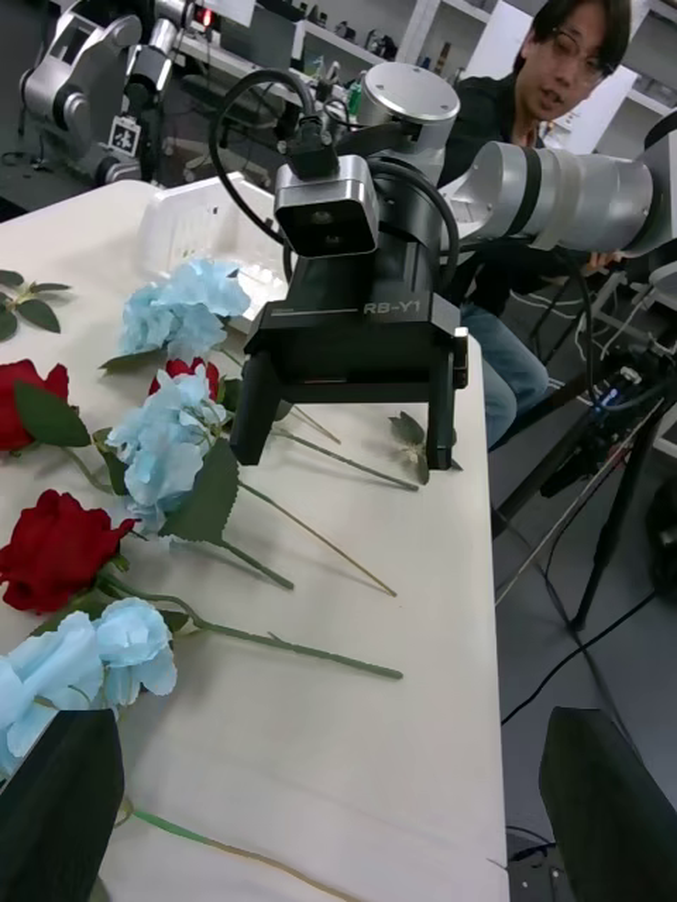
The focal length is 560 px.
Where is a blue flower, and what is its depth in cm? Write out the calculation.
Location: (133, 643)
Opposite edges: (127, 598), (140, 686)
Size in the image = sqrt((140 - 127)^2 + (686 - 598)^2) = 89 px
Real size ≈ 5.2 cm
Depth = focal length * real size / size in the image = 560 * 5.2 / 89 = 32.7 cm
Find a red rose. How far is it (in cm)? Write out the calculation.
Location: (55, 550)
Opposite edges: (27, 609), (82, 509)
Size in the image = sqrt((82 - 27)^2 + (609 - 509)^2) = 114 px
Real size ≈ 7.3 cm
Depth = focal length * real size / size in the image = 560 * 7.3 / 114 = 35.9 cm
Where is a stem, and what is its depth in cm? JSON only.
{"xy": [257, 493], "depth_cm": 54.2}
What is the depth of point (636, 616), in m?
1.802
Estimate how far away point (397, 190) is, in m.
0.314
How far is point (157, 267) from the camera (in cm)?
72.1
